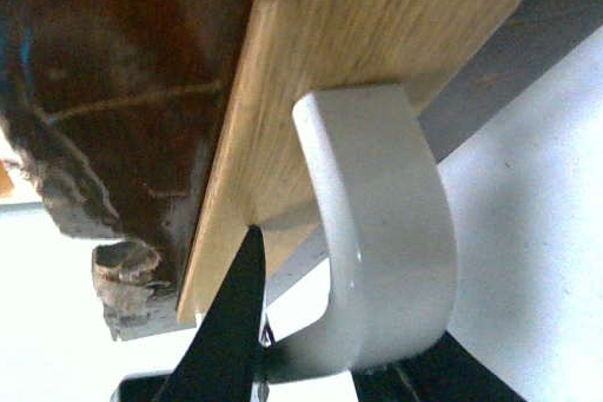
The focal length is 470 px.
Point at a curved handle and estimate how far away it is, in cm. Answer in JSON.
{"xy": [383, 223], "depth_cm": 5.4}
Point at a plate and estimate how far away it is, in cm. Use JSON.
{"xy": [359, 24], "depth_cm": 5.0}
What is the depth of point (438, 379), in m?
0.061
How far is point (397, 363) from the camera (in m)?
0.066
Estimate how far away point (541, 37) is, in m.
0.067
